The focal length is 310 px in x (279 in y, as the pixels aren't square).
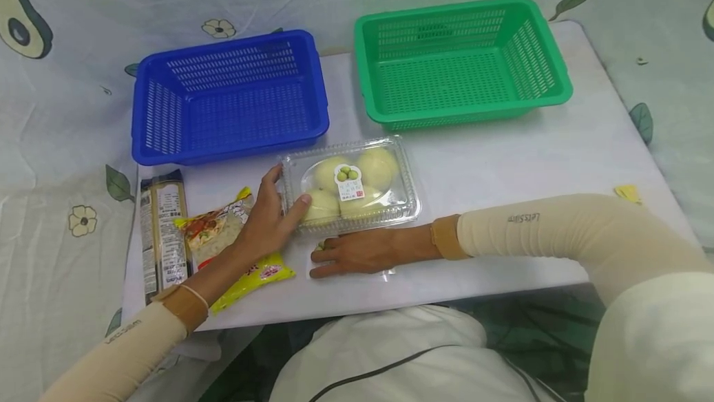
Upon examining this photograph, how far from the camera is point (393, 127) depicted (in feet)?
2.02

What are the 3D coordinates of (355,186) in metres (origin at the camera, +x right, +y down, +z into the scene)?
(-0.002, -0.026, 0.500)

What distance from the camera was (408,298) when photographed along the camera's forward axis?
0.55m

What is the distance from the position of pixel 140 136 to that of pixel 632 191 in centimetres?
87.4

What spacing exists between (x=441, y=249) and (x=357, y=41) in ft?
1.47

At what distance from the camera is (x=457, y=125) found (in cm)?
62.1

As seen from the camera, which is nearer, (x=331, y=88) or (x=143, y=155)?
(x=143, y=155)

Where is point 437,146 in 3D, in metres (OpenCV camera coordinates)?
(0.158, -0.119, 0.618)

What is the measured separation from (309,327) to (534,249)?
46.2 centimetres

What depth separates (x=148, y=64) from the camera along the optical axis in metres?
0.58

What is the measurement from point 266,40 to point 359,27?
0.19m

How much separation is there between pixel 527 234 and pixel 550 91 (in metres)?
0.36

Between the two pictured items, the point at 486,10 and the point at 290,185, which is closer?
the point at 290,185

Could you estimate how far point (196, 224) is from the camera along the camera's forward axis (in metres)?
0.55

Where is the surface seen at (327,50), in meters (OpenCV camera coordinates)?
(-0.066, -0.371, 0.684)

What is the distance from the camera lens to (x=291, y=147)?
622mm

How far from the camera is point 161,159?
56.2 cm

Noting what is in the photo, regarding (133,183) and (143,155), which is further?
(133,183)

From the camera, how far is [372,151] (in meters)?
0.54

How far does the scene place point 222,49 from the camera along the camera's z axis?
24.22 inches

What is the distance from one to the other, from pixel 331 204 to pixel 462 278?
264 mm
